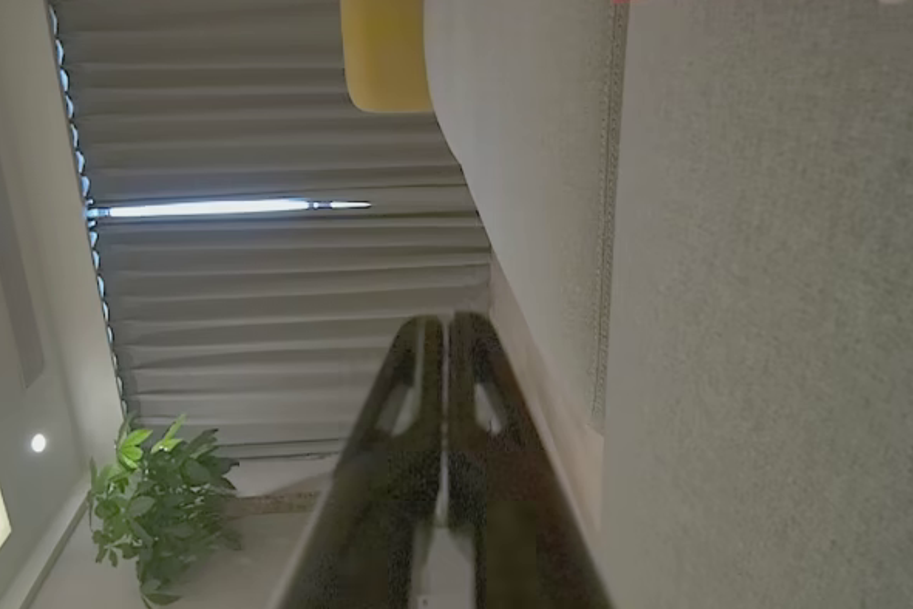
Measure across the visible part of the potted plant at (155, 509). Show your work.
Physical size ≈ 75.4 cm
Endpoints: (98, 559), (220, 455)
Apparent size = √((220 - 98)² + (559 - 455)²) = 160 px
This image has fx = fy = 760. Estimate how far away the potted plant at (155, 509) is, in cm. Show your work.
Depth = focal length × physical size / apparent size = 760 × 75.4 / 160 = 358.2 cm
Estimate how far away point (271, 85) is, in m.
3.62
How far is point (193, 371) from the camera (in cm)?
413.6
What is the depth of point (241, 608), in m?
3.26
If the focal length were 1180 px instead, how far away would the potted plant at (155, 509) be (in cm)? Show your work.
Depth = focal length × physical size / apparent size = 1180 × 75.4 / 160 = 556.1 cm
